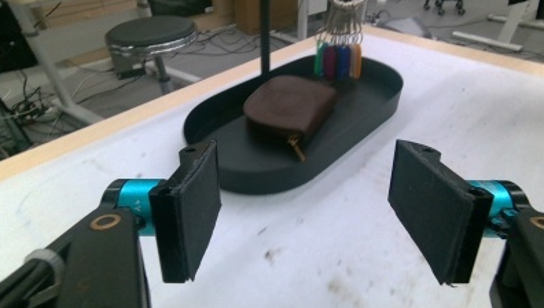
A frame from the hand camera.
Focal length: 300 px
**Could you estimate how far pixel (x=247, y=271) is from the camera in m?**
0.208 metres

**quick check: pixel (x=515, y=52) or pixel (x=437, y=198) closer to cam?**
Pixel (x=437, y=198)

**Along the viewing direction, how far away is pixel (x=57, y=48) in m?**
1.419 metres

**how far between pixel (x=164, y=125) and pixel (x=515, y=52)
[m]**
2.727 metres

